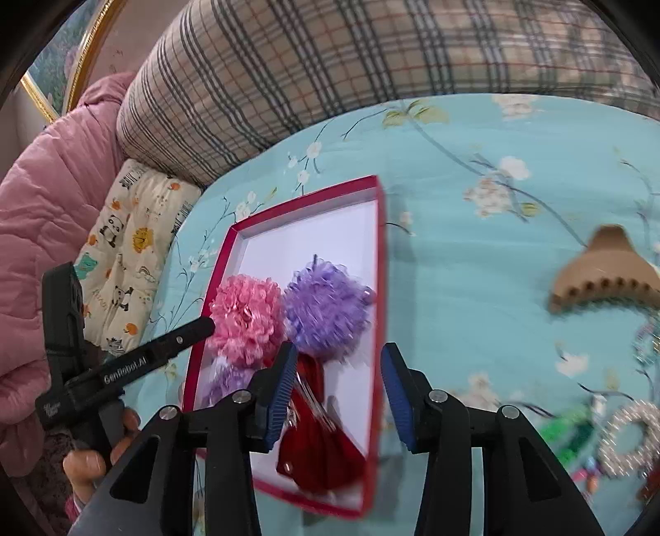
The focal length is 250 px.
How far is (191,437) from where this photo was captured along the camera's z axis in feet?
0.196

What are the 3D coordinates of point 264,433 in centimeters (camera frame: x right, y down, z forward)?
(-2.1, 4.5, 6.4)

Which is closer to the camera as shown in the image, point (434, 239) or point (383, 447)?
point (383, 447)

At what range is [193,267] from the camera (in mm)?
375

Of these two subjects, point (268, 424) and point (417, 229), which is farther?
point (417, 229)

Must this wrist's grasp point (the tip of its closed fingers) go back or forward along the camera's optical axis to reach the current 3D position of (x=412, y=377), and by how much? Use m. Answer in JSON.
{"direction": "back", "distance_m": 0.041}

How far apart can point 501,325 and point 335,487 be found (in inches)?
6.40

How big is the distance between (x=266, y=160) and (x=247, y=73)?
6.00 inches

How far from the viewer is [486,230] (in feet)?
0.603

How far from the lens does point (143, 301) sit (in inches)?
16.52

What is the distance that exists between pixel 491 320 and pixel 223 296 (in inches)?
9.49

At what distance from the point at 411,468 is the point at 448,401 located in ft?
0.341

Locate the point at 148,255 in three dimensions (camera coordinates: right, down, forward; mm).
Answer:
(-407, -59, 441)

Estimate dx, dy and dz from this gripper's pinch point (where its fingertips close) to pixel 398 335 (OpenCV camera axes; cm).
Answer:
(4.7, 0.4, 5.5)

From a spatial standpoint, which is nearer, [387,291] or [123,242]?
[387,291]

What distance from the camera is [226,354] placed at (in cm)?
21.1

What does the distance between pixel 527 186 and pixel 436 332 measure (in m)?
0.158

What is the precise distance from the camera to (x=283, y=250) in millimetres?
284

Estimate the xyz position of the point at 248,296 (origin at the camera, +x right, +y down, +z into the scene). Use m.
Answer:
(-0.084, 0.014, 0.235)

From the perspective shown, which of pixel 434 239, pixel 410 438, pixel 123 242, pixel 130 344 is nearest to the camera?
pixel 410 438

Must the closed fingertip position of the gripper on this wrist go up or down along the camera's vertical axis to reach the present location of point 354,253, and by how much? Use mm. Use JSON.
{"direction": "up", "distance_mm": 63}

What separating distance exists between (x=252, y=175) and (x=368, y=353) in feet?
1.108

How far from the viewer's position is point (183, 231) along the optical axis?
0.443 metres

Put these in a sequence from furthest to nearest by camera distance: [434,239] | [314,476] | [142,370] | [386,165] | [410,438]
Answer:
[386,165]
[434,239]
[314,476]
[142,370]
[410,438]

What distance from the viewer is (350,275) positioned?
0.226 metres

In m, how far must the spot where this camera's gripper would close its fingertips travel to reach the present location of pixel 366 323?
0.073

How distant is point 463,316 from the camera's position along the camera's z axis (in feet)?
0.550
